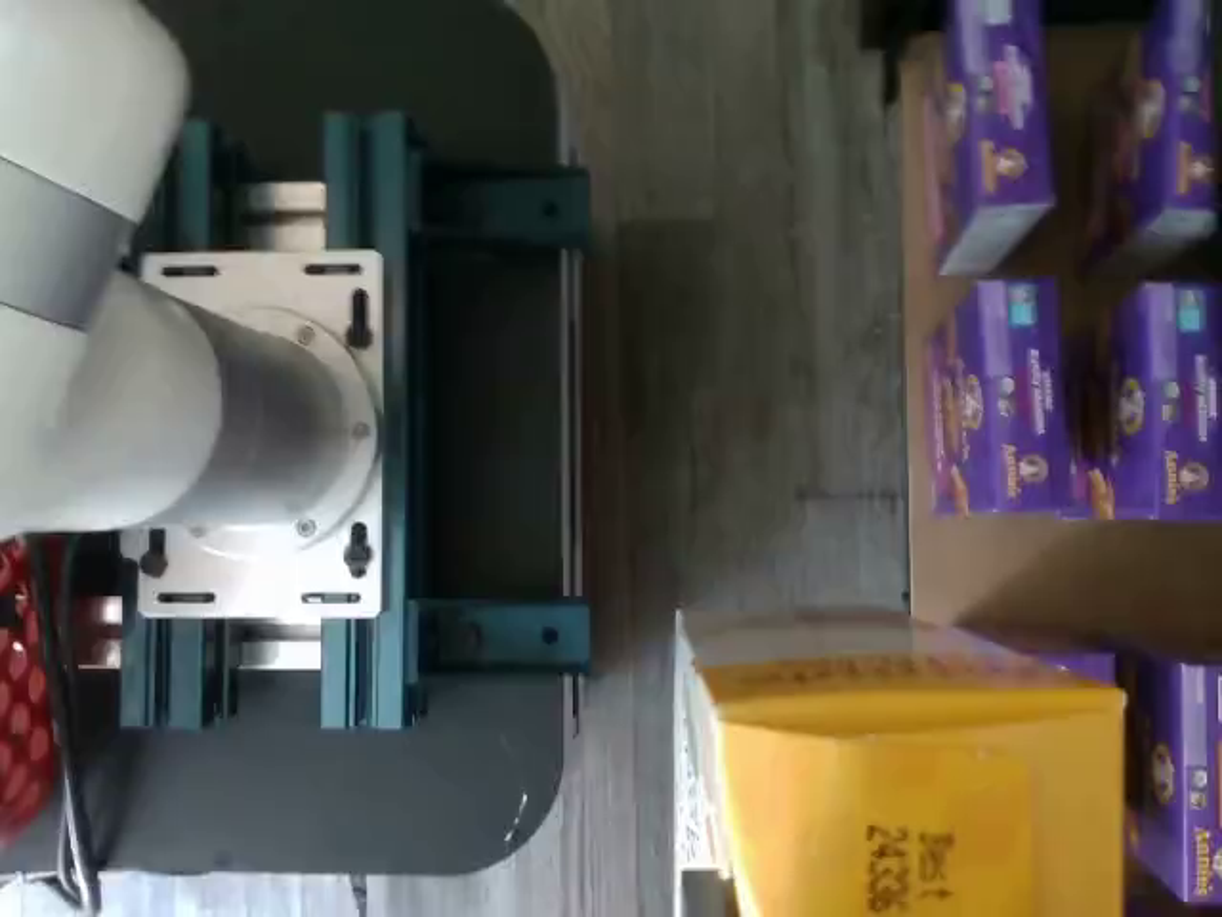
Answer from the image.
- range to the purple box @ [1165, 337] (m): 0.669
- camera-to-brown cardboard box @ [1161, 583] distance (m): 0.865
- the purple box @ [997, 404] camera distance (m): 0.687
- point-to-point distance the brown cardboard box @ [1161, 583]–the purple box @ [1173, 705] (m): 0.219
